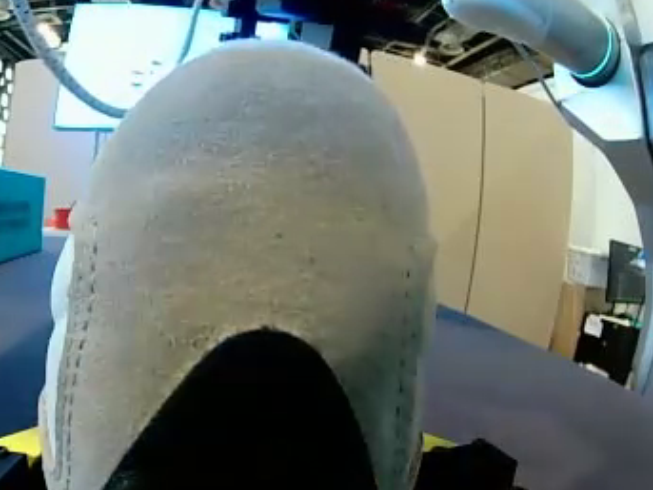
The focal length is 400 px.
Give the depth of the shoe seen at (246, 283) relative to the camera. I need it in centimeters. 5.5
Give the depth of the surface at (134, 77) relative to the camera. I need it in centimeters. 152.6
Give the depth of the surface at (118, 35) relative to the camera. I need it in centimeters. 146.9
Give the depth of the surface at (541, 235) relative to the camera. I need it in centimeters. 258.0
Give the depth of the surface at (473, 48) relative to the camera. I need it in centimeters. 460.8
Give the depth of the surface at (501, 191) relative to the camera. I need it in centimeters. 248.5
